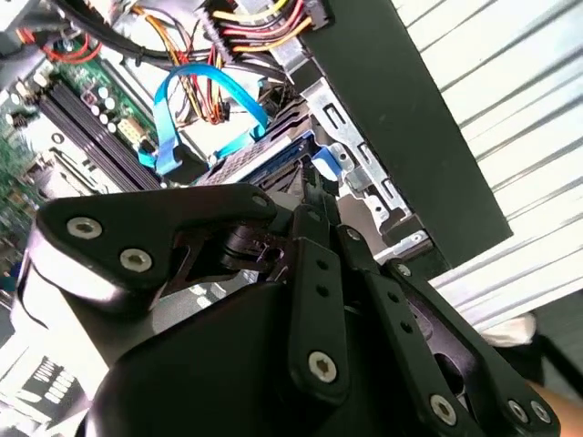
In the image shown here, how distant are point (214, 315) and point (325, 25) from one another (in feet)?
0.398

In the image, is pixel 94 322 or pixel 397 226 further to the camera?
pixel 397 226

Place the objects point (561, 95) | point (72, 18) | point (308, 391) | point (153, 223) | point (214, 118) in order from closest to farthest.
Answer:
point (308, 391) < point (153, 223) < point (72, 18) < point (214, 118) < point (561, 95)

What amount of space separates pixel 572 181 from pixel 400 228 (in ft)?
0.905

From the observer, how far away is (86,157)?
0.335 metres

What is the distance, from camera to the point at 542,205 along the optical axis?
363 mm

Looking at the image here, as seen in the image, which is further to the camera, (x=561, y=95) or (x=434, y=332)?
(x=561, y=95)

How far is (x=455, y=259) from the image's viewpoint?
190mm

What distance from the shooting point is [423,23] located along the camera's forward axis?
11.43 inches

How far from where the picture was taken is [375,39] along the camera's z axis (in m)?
0.143

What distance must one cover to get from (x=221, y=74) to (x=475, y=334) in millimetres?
175

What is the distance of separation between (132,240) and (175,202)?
0.066 ft

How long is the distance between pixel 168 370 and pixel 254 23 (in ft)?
0.437

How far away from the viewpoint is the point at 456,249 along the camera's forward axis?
0.187 m

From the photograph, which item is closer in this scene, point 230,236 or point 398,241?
point 230,236

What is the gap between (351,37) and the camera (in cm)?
14.3

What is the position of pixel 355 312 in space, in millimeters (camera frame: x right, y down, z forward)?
(17, 25, 95)

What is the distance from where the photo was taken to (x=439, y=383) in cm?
7.3

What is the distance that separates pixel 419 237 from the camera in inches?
7.51

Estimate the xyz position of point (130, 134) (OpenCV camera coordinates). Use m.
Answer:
(-0.139, -0.072, 0.314)

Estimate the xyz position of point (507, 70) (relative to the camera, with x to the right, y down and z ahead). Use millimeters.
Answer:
(186, -125, 305)

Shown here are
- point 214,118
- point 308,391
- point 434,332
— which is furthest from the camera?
point 214,118
